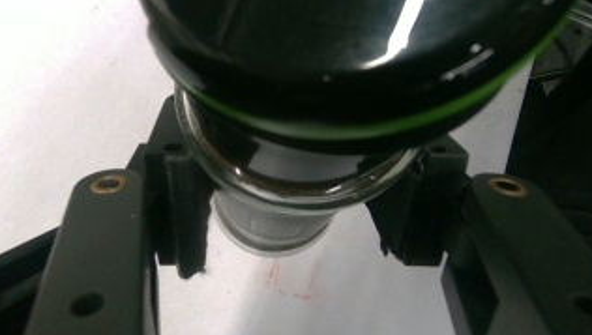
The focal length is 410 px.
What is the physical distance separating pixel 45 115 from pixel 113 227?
205mm

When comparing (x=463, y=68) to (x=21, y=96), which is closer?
(x=463, y=68)

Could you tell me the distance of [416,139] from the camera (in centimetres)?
6.2

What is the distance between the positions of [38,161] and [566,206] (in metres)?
0.310

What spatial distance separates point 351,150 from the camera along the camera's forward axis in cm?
6.2

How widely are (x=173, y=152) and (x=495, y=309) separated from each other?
6.7cm

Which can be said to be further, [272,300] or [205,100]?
[272,300]

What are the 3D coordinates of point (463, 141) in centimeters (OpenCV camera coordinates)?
(10.5, -1.7, 26.8)

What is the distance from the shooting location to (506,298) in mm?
64

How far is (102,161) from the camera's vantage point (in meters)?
0.225

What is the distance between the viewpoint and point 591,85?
34.2 cm

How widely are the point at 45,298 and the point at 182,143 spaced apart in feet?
0.152

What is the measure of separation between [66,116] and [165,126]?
0.169 m

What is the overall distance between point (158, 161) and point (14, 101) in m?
0.200

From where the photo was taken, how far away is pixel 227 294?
21.4 centimetres

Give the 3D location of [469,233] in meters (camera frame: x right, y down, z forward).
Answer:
(0.032, 0.012, 0.080)

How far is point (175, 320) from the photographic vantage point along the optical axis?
0.206 metres

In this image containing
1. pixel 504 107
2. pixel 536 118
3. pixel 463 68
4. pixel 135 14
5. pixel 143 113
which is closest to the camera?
pixel 463 68

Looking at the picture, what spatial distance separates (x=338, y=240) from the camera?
234 millimetres

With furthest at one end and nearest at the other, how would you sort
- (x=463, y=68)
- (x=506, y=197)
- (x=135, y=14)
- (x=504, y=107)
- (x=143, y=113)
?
(x=504, y=107) > (x=135, y=14) > (x=143, y=113) > (x=506, y=197) > (x=463, y=68)

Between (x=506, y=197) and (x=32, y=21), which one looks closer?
(x=506, y=197)

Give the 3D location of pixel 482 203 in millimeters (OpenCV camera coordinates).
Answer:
(34, 6, 77)

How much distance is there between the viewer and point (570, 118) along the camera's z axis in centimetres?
30.2
